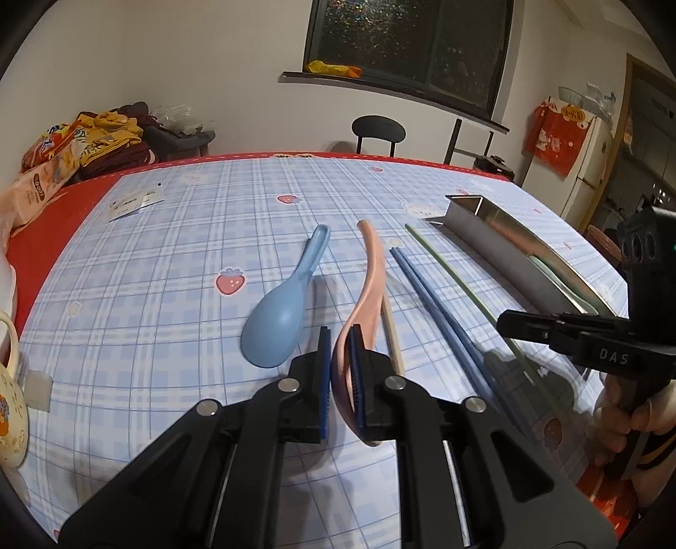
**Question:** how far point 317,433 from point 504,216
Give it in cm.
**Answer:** 37.8cm

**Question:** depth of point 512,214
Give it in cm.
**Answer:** 43.7cm

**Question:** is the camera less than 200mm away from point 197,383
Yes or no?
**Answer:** yes

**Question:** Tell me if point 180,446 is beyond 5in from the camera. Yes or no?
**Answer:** no

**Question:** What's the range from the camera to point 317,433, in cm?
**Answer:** 6.6cm

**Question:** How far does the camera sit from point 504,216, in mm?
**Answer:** 320mm

